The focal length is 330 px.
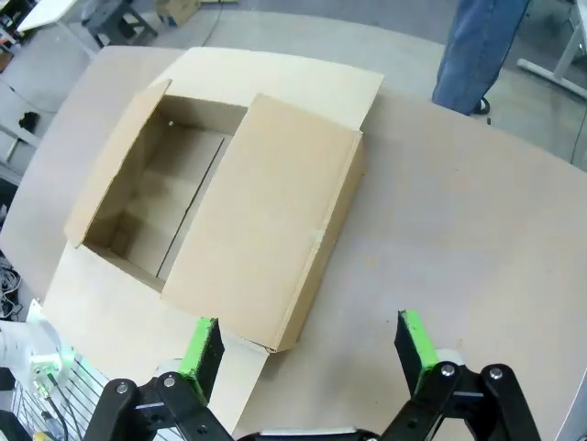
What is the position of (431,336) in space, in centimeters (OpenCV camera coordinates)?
(16.7, 13.2, 36.6)

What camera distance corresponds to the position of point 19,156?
2.026m

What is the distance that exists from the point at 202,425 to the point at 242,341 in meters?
0.247

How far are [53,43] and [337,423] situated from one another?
3.919 m

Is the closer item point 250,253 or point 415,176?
point 250,253

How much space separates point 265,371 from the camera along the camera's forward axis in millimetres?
398

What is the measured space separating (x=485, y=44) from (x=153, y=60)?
857 mm

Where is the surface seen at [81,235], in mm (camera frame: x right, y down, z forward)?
(-247, 9, 330)

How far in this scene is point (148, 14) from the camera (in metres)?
2.060

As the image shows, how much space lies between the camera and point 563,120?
1156 mm

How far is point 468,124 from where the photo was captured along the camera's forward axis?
42.4 centimetres

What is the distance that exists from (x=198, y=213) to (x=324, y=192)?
12.5 cm

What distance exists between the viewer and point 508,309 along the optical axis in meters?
0.350

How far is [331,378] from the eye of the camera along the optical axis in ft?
1.243

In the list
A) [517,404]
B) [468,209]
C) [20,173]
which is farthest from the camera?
[20,173]

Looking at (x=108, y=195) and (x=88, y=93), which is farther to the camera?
(x=88, y=93)

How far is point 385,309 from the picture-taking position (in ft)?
1.271

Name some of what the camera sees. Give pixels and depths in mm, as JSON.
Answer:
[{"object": "box", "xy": [266, 212], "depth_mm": 318}]
